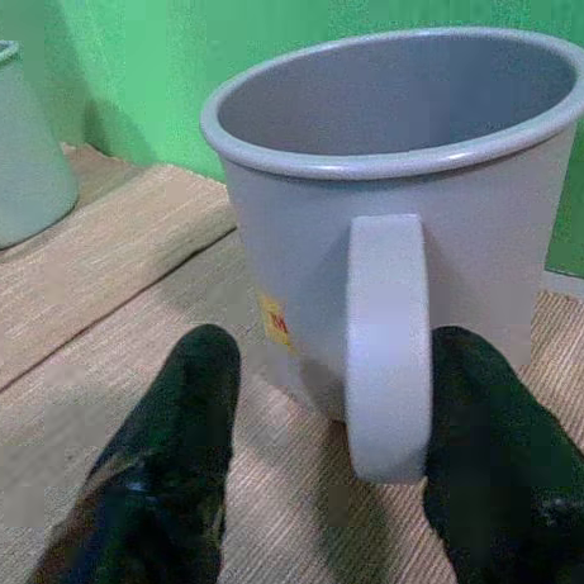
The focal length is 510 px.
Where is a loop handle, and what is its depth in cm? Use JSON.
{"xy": [400, 228], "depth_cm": 9.3}
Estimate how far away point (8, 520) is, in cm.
15.3
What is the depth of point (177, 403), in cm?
7.1
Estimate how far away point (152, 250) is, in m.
0.258
